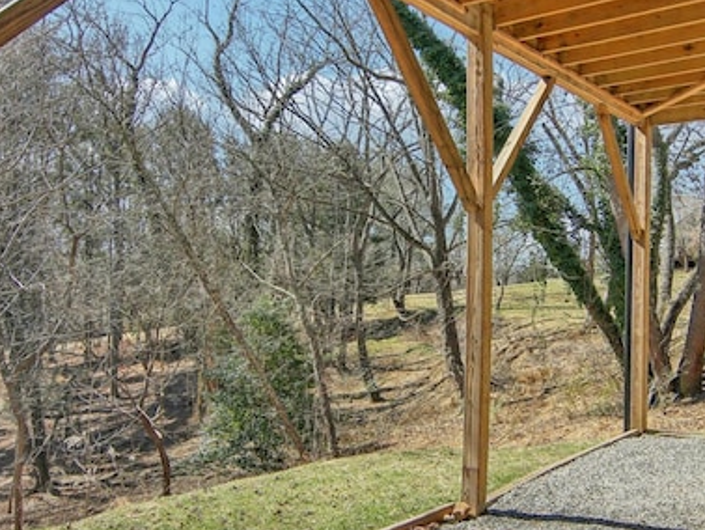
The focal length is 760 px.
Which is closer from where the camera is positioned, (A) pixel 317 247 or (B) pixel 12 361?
(B) pixel 12 361

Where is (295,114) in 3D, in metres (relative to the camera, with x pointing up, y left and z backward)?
(2.26, 0.83, -11.80)

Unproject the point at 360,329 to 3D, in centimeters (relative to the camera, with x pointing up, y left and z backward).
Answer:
(-111, -16, -1321)

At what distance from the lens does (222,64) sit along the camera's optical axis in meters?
12.1

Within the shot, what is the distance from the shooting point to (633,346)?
6292 millimetres

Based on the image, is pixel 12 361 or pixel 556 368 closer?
pixel 12 361

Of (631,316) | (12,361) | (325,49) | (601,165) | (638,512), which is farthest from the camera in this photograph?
(325,49)

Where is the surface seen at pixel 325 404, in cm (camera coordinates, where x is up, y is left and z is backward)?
(-199, 37, -1097)

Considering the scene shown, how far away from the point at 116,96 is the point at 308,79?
2807mm

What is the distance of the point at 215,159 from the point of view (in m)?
12.1

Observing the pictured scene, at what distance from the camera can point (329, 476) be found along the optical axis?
261 inches

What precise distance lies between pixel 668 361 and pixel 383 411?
4.73 m

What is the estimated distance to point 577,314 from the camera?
13.5 m

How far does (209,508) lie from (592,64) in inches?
165

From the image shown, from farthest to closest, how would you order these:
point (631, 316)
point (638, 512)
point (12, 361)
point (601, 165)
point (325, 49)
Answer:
point (325, 49) > point (601, 165) > point (12, 361) > point (631, 316) > point (638, 512)

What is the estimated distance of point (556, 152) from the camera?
1085 cm

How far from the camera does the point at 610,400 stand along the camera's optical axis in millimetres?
10410

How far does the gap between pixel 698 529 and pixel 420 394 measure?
9.30 m

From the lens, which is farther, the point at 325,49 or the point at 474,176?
the point at 325,49

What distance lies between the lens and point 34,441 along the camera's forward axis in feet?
30.6

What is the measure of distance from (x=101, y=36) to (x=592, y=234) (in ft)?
23.8

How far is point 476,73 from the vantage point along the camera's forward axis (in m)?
4.18

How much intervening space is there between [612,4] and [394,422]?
352 inches
